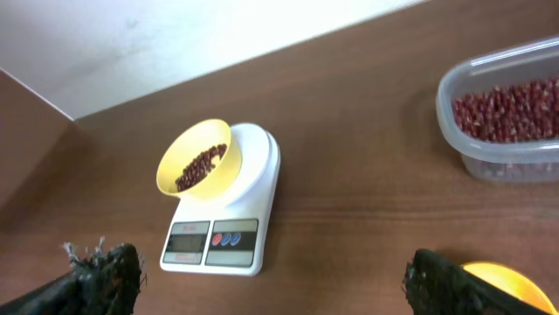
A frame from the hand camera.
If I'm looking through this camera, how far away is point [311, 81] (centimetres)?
50.0 cm
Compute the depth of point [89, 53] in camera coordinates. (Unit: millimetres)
739 mm
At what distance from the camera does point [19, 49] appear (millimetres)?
771 mm
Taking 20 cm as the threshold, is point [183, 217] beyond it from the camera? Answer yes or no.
yes
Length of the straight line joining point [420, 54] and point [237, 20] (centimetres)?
37.0 cm
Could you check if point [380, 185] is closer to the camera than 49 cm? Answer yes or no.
yes
